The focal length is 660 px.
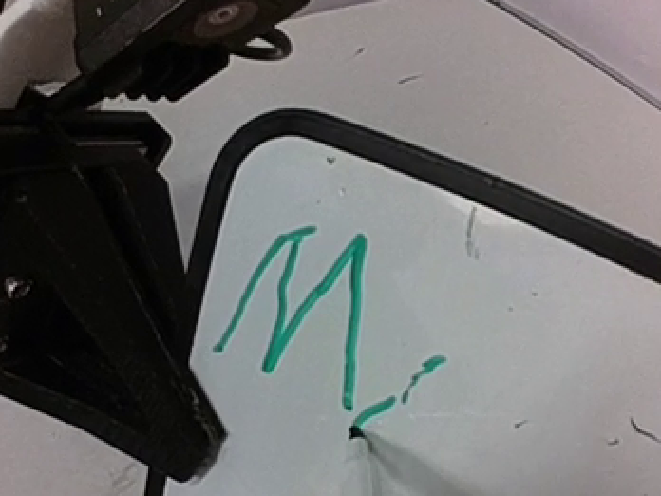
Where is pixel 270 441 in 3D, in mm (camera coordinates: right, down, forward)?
(-14, 43, 142)

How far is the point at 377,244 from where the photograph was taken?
0.124 meters

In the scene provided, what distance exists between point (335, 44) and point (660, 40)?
1.032 feet

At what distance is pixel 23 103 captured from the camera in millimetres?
149

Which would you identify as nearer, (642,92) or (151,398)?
(151,398)

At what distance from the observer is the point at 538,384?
11.3cm

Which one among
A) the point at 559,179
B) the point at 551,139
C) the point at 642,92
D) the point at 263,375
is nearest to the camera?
the point at 263,375

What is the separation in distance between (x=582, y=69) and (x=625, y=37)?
0.080 m

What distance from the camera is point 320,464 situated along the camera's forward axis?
13.6 centimetres

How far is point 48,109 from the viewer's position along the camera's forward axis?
0.502ft

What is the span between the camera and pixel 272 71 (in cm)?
54.6

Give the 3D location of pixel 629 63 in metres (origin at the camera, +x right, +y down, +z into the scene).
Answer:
(0.303, -0.197, 0.612)

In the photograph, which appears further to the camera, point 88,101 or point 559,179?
point 559,179

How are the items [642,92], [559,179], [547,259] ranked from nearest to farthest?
[547,259] → [559,179] → [642,92]

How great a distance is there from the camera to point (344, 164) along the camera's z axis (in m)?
0.125

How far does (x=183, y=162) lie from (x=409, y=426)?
0.362 metres

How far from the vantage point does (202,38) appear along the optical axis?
136 millimetres

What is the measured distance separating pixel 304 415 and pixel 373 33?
0.529m

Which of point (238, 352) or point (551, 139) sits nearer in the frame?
point (238, 352)

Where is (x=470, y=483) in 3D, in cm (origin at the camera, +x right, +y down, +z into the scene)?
(2.7, 4.6, 12.1)

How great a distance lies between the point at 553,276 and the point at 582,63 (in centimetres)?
55.3

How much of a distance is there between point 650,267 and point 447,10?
24.14 inches

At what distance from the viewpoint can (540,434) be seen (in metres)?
0.114
